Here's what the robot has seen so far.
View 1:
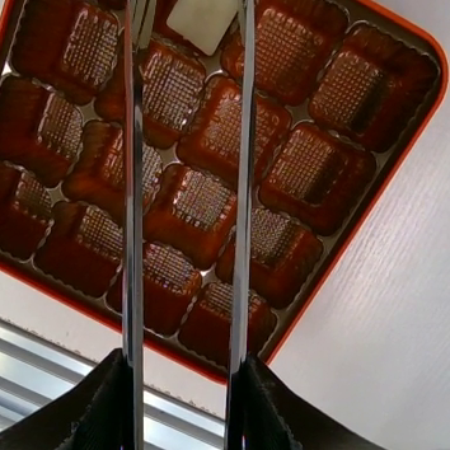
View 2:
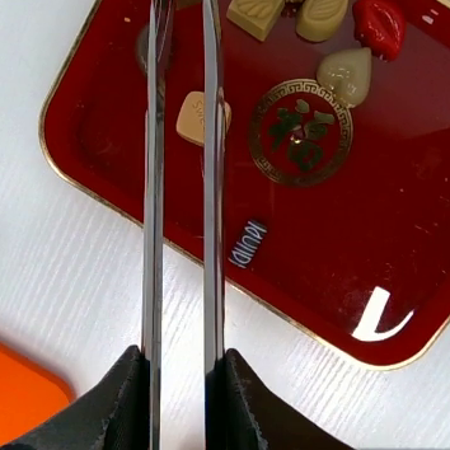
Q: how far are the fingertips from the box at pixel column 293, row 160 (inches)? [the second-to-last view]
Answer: About 6.1 in
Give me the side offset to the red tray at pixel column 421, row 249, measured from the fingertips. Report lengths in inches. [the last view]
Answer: 5.0 in right
